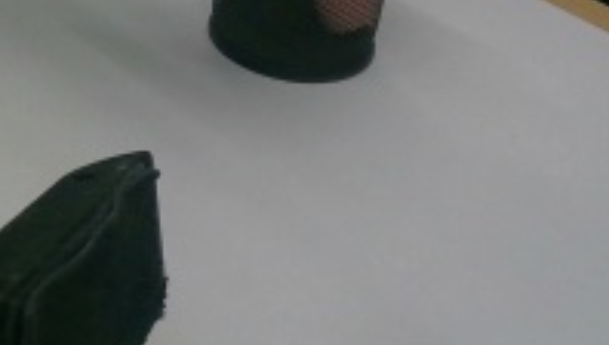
Q1. In this picture, how far from the camera is pixel (195, 238)?
A1. 229 millimetres

Q2. Determine whether pixel (284, 275) or pixel (582, 143) is closer to the camera.
A2. pixel (284, 275)

Q3. In this picture, how far from the camera is pixel (183, 235)?
A3. 229 millimetres

Q4. What's the depth of pixel (536, 275) in this frame?
A4. 237 millimetres

Q5. How far from the camera would you say pixel (183, 35) is?
A5. 326 millimetres

Q6. depth of pixel (35, 72)
A6. 286 millimetres

Q7. need distance pixel (582, 143) to pixel (183, 235)
A7. 193 millimetres

